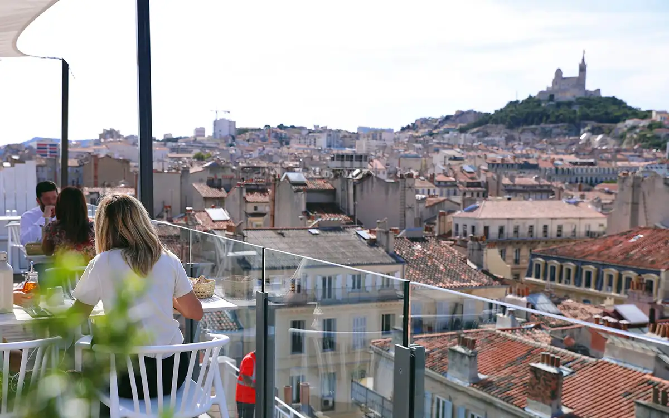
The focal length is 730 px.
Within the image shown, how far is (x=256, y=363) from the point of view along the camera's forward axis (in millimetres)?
3143

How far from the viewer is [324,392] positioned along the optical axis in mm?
2721

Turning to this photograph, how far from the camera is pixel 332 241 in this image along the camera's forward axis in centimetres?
2347

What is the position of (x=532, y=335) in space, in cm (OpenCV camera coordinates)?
(58, 37, 211)

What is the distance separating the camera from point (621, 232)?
1292 inches

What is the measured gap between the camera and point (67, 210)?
375 centimetres

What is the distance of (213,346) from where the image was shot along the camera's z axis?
2.20 meters

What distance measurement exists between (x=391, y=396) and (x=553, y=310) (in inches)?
899

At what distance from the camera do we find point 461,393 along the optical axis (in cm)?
225

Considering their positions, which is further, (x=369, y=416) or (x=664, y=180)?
(x=664, y=180)

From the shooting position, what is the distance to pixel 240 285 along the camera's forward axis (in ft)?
10.9

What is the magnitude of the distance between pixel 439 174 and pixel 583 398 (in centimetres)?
6130

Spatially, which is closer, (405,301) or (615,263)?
(405,301)

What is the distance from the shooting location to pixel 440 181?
194 ft

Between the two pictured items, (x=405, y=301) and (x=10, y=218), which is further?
(x=10, y=218)

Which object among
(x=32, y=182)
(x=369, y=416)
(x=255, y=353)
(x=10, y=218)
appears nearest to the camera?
(x=369, y=416)

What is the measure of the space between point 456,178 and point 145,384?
62433 mm

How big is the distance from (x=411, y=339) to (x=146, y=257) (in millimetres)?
912

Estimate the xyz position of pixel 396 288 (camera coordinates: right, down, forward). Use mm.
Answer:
(190, 247, 2246)

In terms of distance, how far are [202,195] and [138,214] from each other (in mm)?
33323

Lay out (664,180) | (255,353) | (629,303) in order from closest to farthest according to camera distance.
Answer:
(255,353), (629,303), (664,180)

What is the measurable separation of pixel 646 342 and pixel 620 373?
0.36m

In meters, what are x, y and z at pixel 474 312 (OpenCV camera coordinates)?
(0.39, 0.29, 2.05)
